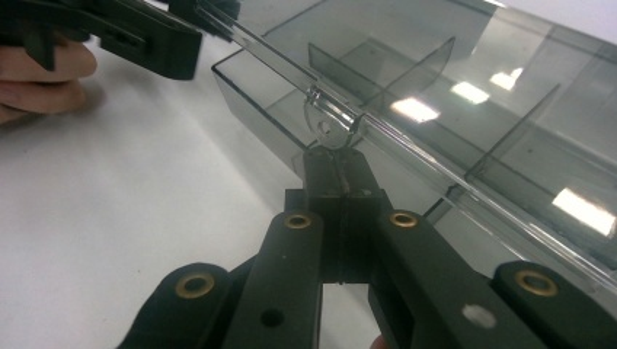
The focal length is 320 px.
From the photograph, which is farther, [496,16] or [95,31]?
[496,16]

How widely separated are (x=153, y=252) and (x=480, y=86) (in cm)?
20.1

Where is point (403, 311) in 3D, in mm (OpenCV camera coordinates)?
(19, 28, 63)

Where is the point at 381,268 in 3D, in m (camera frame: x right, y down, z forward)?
(0.017, 0.022, 0.073)

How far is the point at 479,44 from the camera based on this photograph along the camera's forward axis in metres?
0.169

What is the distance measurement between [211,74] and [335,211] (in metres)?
0.183

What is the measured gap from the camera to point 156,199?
0.170 metres

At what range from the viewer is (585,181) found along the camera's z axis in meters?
0.148

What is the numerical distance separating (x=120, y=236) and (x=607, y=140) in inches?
9.61

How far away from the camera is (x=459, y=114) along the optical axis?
7.04 inches

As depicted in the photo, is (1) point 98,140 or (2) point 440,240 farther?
(1) point 98,140

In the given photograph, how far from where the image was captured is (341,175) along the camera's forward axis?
3.47 inches

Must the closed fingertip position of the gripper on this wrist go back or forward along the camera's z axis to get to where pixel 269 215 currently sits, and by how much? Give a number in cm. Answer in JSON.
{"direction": "forward", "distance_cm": 4.6}

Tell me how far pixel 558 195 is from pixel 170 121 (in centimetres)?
21.7

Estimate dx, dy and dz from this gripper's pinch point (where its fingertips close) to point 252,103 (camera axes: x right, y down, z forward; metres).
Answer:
(-0.033, -0.038, 0.027)

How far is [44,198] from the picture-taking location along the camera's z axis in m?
0.179

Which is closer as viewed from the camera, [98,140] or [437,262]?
[437,262]

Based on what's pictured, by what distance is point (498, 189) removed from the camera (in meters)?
0.150

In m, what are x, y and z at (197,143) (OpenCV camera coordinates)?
(-0.067, -0.019, 0.190)

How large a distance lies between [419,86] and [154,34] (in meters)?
0.147

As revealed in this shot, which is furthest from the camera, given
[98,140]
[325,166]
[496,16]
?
[98,140]

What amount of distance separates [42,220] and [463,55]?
0.252 m

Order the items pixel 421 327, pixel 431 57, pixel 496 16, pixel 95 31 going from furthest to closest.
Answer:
pixel 431 57 → pixel 496 16 → pixel 95 31 → pixel 421 327

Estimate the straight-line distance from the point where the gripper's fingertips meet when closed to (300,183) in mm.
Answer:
55

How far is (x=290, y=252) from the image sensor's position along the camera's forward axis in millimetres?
62

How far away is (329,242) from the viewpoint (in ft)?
0.264

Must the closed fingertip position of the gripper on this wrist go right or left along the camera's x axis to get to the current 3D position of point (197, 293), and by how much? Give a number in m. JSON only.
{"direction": "left", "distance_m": 0.029}
